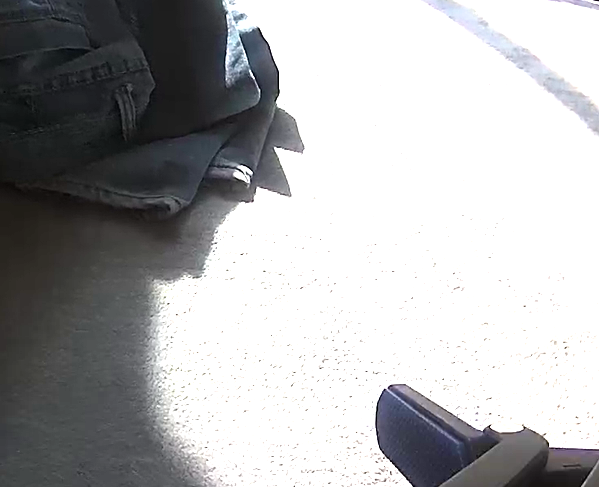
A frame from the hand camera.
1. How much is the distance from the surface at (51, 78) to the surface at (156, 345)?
around 21.5 cm
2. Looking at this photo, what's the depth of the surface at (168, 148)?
around 46.1 cm
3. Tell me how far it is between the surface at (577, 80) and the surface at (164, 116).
around 54.0 cm
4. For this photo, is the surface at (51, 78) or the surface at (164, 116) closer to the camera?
the surface at (51, 78)
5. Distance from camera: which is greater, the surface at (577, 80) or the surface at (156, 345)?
the surface at (577, 80)
